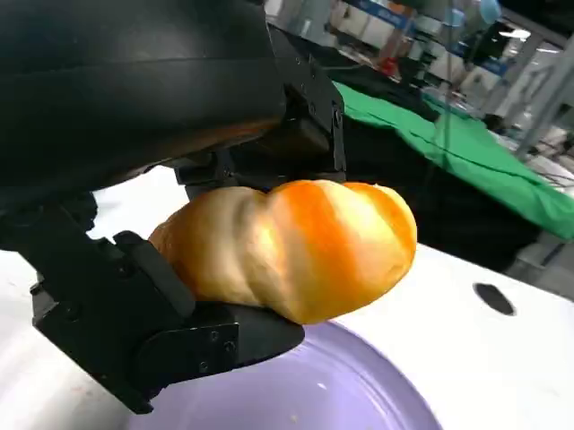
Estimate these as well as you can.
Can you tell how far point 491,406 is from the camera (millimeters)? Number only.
305
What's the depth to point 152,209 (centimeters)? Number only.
35.9
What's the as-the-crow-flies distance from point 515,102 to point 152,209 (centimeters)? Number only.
554.6
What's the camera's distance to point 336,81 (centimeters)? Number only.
87.1
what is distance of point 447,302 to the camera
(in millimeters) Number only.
420
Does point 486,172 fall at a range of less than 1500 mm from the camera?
yes
